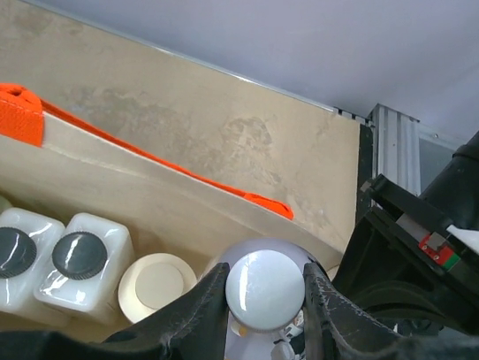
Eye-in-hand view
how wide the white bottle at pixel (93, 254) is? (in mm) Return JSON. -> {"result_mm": 57}
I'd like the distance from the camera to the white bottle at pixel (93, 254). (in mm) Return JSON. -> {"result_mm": 258}
